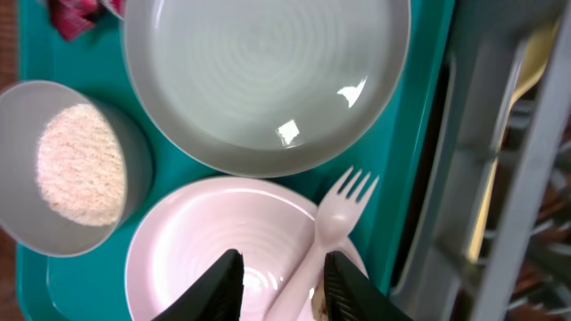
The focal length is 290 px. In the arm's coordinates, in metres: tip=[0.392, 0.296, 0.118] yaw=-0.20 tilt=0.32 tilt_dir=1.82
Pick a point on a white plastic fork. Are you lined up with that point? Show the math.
White plastic fork: pixel (340, 210)
Where the gripper would land: (307, 183)
Offset right in the image ≈ 0.024 m
Offset up in the image ≈ -0.012 m
Image right, in the arm's axes = (cos(yaw), sin(yaw)) = (cos(-0.20), sin(-0.20)) = (0.980, -0.199)
Image up, in the arm's axes = (-sin(yaw), cos(yaw)) = (0.199, 0.980)
Move = offset right × image right + offset up × image up = 0.024 × (0.980, -0.199) + (-0.012) × (0.199, 0.980) = (0.021, -0.017) m
New position = tip + move = (0.392, 0.296) + (0.021, -0.017) = (0.413, 0.279) m
Distance to move = √(0.021² + (-0.017)²) = 0.027 m
Lined up (within 0.02 m)? 0.027 ≥ 0.02, so no
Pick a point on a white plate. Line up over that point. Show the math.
White plate: pixel (243, 214)
Where the gripper would land: (307, 183)
Offset right in the image ≈ -0.048 m
Offset up in the image ≈ -0.025 m
Image right, in the arm's axes = (cos(yaw), sin(yaw)) = (cos(-0.20), sin(-0.20)) = (0.980, -0.199)
Image up, in the arm's axes = (-sin(yaw), cos(yaw)) = (0.199, 0.980)
Move = offset right × image right + offset up × image up = -0.048 × (0.980, -0.199) + (-0.025) × (0.199, 0.980) = (-0.052, -0.015) m
New position = tip + move = (0.392, 0.296) + (-0.052, -0.015) = (0.340, 0.281) m
Distance to move = √((-0.052)² + (-0.015)²) = 0.054 m
Lined up to begin with (within 0.02 m)? 0.054 ≥ 0.02, so no
